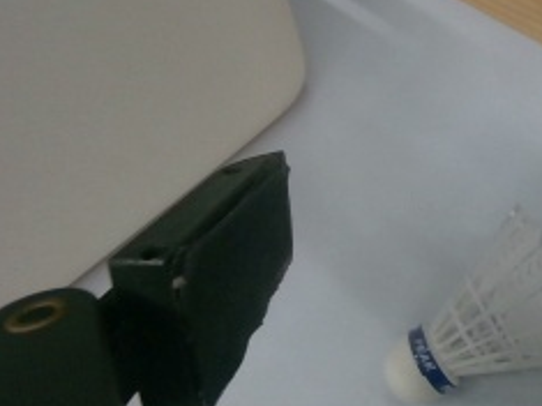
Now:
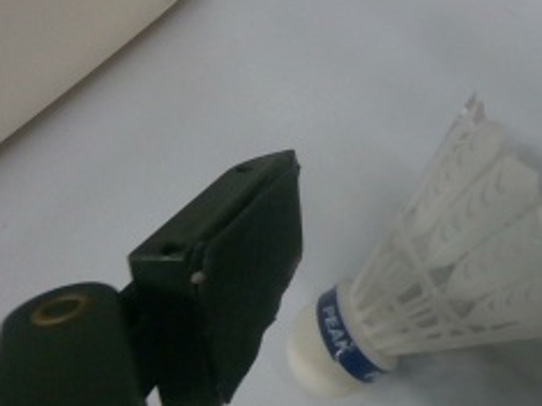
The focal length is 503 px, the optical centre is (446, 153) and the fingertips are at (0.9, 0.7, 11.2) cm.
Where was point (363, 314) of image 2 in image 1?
[441, 345]
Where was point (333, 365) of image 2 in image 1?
[422, 379]
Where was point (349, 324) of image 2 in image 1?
[433, 351]
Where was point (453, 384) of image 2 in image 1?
[495, 401]
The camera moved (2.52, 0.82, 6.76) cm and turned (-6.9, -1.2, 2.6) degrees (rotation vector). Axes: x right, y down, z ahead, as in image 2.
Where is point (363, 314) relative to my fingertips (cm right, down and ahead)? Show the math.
Same point in image 1: (441, 345)
Lens distortion: small
Without the rotation = (441, 345) rotated by (6.9, 1.2, -2.6) degrees = (459, 278)
Parallax in x = 459 - 363 = 96 px
Pixels from centre = 459 - 446 = 13 px
Depth = (focal length * move right - pixels from centre * move ahead) / parallax = (503 * 2.52 - 13 * 6.76) / 96 = (1267.56 - 87.88) / 96 = 1179.68 / 96 = 12.3 cm
Right of the camera = (x - centre x) * depth / focal length = (363 - 446) * 12.3 / 503 = -2.0 cm
Down from the camera = (y - centre y) * depth / focal length = (314 - 153) * 12.3 / 503 = 3.9 cm
From the fingertips = (right, down, depth) - fingertips = (-2.0, 3.9, 12.3) - (0.9, 0.7, 11.2) = (-2.9, 3.2, 1.1) cm
Between the fingers? no
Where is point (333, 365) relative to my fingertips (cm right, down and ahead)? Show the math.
Same point in image 1: (422, 379)
Lens distortion: small
Without the rotation = (422, 379) rotated by (6.9, 1.2, -2.6) degrees = (442, 310)
Parallax in x = 442 - 333 = 109 px
Pixels from centre = 442 - 446 = -4 px
Depth = (focal length * move right - pixels from centre * move ahead) / parallax = (503 * 2.52 - (-4) * 6.76) / 109 = (1267.56 - (-27.04)) / 109 = 1294.6 / 109 = 11.9 cm
Right of the camera = (x - centre x) * depth / focal length = (333 - 446) * 11.9 / 503 = -2.7 cm
Down from the camera = (y - centre y) * depth / focal length = (365 - 153) * 11.9 / 503 = 5.0 cm
From the fingertips = (right, down, depth) - fingertips = (-2.7, 5.0, 11.9) - (0.9, 0.7, 11.2) = (-3.6, 4.3, 0.7) cm
Between the fingers? no
